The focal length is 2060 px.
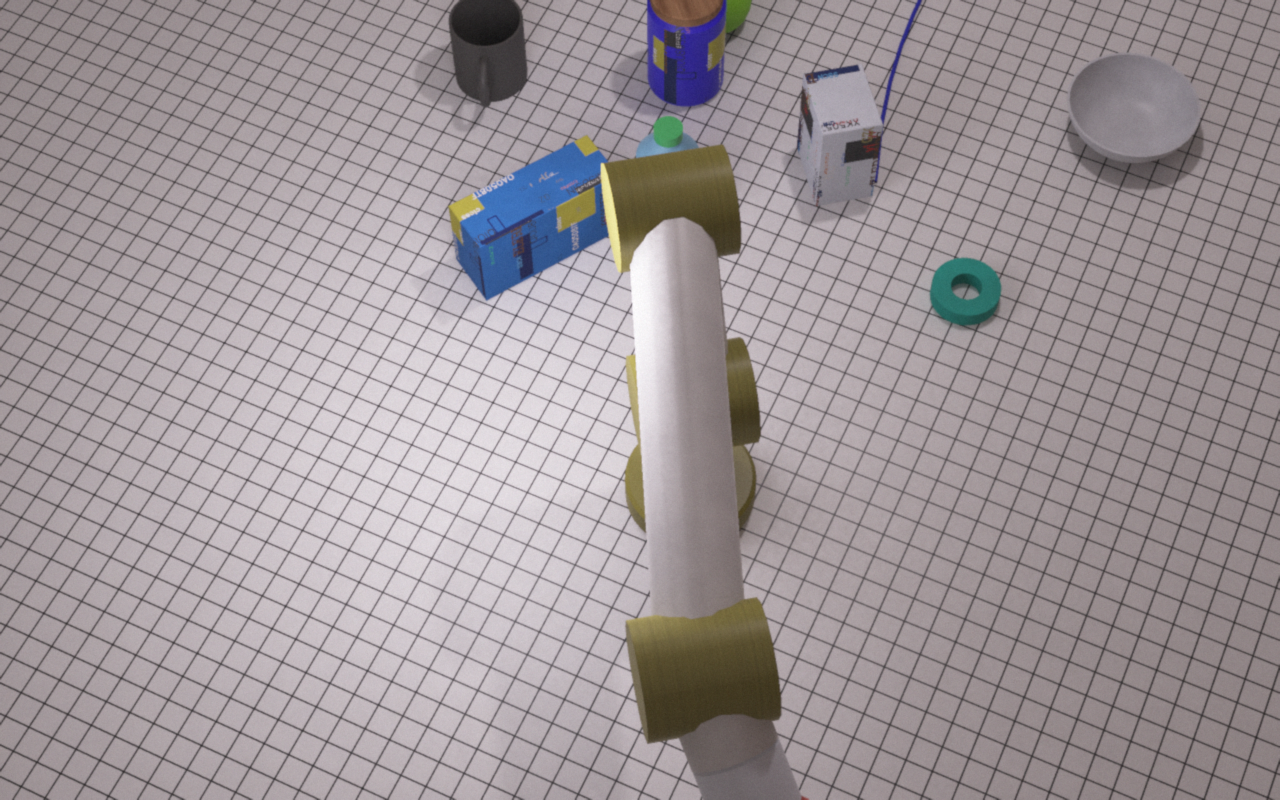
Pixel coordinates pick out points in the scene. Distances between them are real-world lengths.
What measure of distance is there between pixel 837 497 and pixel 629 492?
8.07 inches

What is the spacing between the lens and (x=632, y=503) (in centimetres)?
197.2

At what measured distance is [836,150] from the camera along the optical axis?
210.8 cm

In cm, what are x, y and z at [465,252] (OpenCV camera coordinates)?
(-17.8, -15.0, 210.5)

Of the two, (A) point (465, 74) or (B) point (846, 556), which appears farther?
(A) point (465, 74)

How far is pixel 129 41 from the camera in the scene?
2311 mm

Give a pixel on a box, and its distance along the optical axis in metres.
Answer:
(531, 218), 2.063 metres

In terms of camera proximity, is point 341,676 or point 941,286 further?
point 941,286

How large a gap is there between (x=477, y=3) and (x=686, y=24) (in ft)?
0.81

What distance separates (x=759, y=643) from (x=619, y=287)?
65.0cm

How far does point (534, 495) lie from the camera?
2.01 metres

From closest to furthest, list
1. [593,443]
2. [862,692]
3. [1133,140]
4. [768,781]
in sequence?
1. [768,781]
2. [862,692]
3. [593,443]
4. [1133,140]

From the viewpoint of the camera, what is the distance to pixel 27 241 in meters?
2.17

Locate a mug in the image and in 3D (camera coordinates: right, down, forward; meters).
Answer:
(491, 63), at (-0.159, -0.360, 2.206)

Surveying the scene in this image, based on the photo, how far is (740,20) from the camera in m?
2.27

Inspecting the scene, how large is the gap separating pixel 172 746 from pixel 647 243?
0.64 metres

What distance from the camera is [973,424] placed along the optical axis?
204.9cm

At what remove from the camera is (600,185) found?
2085 millimetres

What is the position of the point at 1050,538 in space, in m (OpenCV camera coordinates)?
(0.395, 0.133, 1.984)
